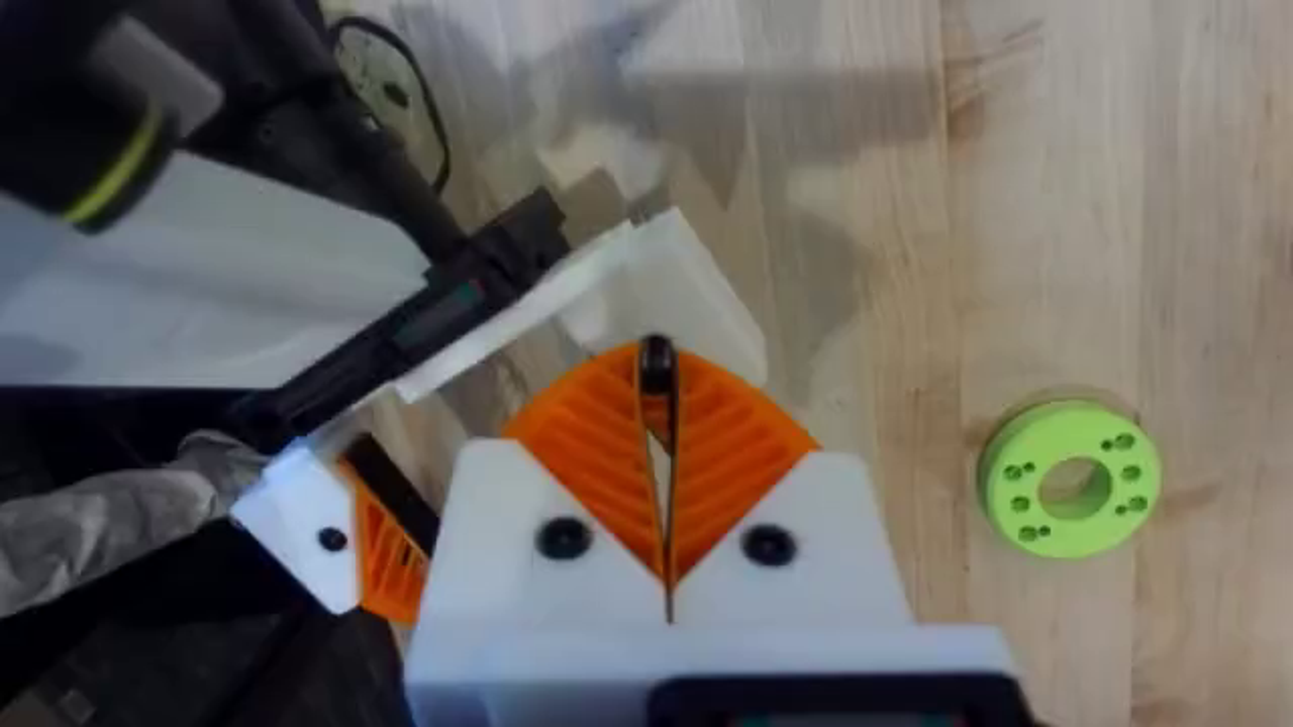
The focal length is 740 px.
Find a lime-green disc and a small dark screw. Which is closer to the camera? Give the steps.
Lime-green disc: pixel (1075, 526), depth: about 39.4 cm
Small dark screw: pixel (770, 546), depth: about 13.8 cm
Compare the depths: 13.8 < 39.4
Closer to the camera: small dark screw
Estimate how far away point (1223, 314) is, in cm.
37.5
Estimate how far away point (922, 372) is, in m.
0.394
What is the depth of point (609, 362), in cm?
18.3
